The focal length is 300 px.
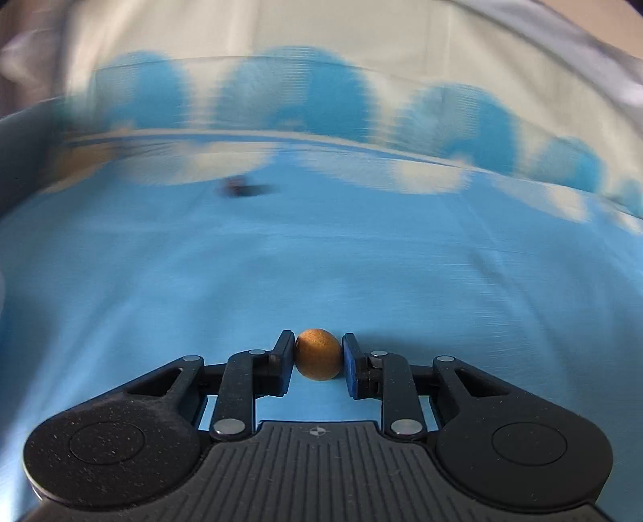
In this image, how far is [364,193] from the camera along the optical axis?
1.095ft

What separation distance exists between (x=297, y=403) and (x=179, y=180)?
0.325 m

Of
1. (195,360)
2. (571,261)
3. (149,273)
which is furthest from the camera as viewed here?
(571,261)

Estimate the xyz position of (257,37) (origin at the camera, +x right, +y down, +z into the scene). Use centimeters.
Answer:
(-9.9, -36.6, 36.4)

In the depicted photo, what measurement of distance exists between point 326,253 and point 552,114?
1.872 ft

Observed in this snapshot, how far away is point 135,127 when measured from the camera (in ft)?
1.335

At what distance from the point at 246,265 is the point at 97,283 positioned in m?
0.127

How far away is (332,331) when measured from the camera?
0.177m

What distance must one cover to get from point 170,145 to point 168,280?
335 mm

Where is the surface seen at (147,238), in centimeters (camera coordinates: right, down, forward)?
(-15.9, -2.8, 24.5)

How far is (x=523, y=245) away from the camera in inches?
10.81

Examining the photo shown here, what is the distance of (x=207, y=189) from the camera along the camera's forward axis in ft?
1.074

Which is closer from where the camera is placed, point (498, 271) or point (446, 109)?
point (498, 271)

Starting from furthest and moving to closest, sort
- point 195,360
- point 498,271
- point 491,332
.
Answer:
point 498,271, point 491,332, point 195,360

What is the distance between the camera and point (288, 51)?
38.0 cm

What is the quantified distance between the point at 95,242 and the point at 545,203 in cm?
61.7

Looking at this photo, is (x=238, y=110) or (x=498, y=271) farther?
(x=238, y=110)

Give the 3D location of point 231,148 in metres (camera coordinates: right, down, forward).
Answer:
(-0.136, -0.185, 0.423)

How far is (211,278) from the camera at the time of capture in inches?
8.19

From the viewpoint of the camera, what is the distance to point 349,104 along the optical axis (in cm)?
42.3

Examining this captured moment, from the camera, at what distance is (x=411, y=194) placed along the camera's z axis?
1.126 feet

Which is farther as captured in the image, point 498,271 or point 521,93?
point 521,93

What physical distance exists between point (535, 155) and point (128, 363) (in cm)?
67.2
